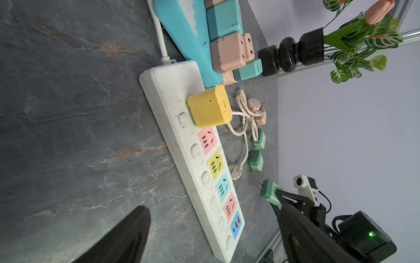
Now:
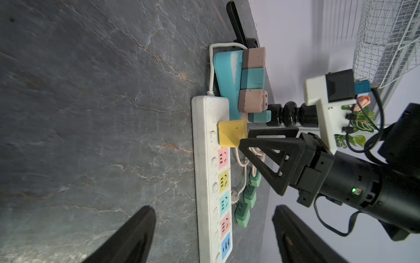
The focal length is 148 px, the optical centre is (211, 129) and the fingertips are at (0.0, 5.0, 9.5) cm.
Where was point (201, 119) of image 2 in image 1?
[158, 102]
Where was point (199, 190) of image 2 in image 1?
[187, 186]
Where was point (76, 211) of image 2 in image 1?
out of view
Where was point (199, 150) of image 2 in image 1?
[171, 142]
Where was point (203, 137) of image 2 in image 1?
[169, 125]
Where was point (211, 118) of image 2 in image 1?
[173, 97]
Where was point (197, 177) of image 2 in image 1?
[180, 172]
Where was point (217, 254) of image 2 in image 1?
[227, 238]
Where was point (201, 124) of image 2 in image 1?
[161, 110]
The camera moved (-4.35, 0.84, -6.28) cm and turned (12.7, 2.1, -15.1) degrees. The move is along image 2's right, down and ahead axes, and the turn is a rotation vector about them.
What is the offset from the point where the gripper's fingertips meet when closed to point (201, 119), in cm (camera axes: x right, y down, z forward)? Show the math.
In image 1: (158, 102)
Lens distortion: small
With the camera's turn undone = (158, 102) rotated by (-12.7, -2.1, 15.1) degrees = (158, 121)
Shift in x = 158 - 201 = -43 px
Pixels from centre = 158 - 211 = -53 px
Depth = (focal length * move right - pixels from centre * move ahead) / shift = (148 * (-4.35) - (-53) * (-6.28)) / (-43) = (-643.8 - 332.84) / (-43) = -976.64 / (-43) = 22.7 cm
Right of the camera = (x - centre x) * depth / focal length = (201 - 211) * 22.7 / 148 = -1.5 cm
Down from the camera = (y - centre y) * depth / focal length = (119 - 129) * 22.7 / 148 = -1.5 cm
From the fingertips = (right, down, depth) - fingertips = (-1.5, -1.5, 22.7) - (0.0, 5.0, 9.5) = (-1.5, -6.5, 13.2) cm
Between the fingers? no
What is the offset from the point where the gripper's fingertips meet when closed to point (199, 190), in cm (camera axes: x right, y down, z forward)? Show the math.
In image 1: (187, 186)
Lens distortion: small
With the camera's turn undone = (187, 186) rotated by (-12.7, -2.1, 15.1) degrees = (158, 218)
Shift in x = 158 - 199 = -41 px
Pixels from centre = 158 - 211 = -53 px
Depth = (focal length * move right - pixels from centre * move ahead) / shift = (148 * (-4.35) - (-53) * (-6.28)) / (-41) = (-643.8 - 332.84) / (-41) = -976.64 / (-41) = 23.8 cm
Right of the camera ≈ -2.0 cm
Down from the camera ≈ 9.2 cm
From the fingertips = (right, down, depth) - fingertips = (-2.0, 9.2, 23.8) - (0.0, 5.0, 9.5) = (-2.0, 4.2, 14.3) cm
Between the fingers? no
